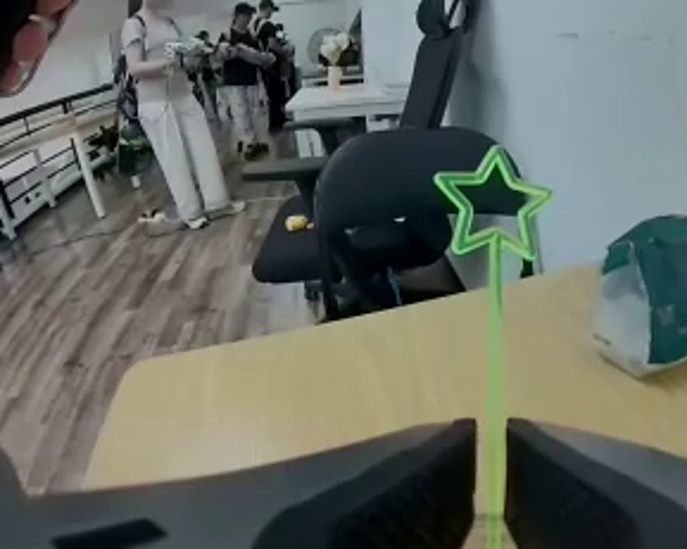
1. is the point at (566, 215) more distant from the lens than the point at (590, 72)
Yes.
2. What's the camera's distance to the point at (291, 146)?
About 4442 millimeters.
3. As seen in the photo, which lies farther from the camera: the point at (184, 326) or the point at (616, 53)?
The point at (184, 326).
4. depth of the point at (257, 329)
About 1611 millimeters.
